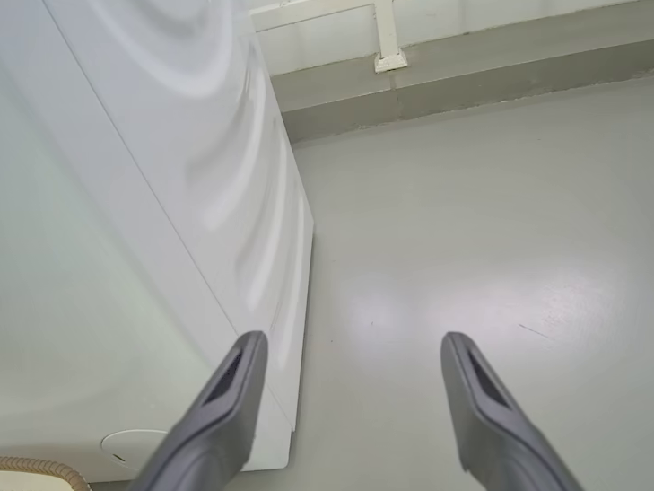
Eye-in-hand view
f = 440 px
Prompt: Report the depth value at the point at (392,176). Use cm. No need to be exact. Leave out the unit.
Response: 89

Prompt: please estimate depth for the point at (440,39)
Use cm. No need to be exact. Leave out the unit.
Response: 120

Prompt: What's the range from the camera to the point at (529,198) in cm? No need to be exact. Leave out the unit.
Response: 73

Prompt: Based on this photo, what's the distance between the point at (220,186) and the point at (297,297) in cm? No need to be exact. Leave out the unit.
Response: 23

